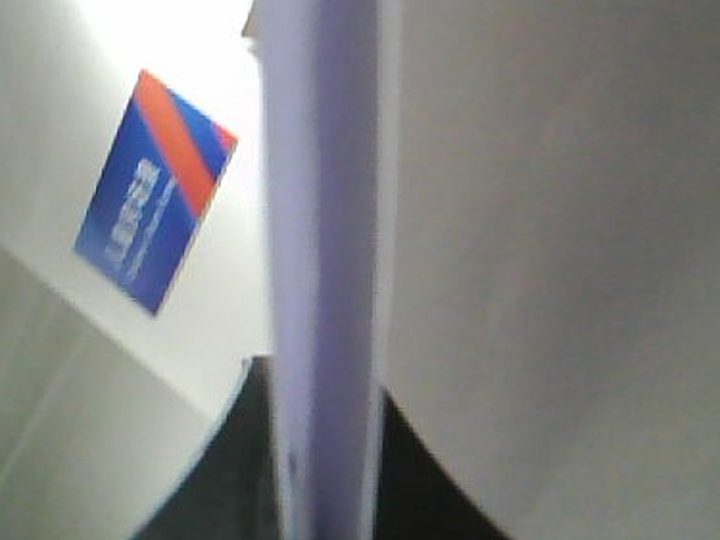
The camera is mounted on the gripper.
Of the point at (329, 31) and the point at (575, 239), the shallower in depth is the point at (329, 31).
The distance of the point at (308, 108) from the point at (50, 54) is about 2.259 m.
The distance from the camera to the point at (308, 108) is 0.071 m.
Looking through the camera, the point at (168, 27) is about 1.996 m away.
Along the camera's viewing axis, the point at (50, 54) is 2.158 m out.
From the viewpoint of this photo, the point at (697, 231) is 0.585 m away.
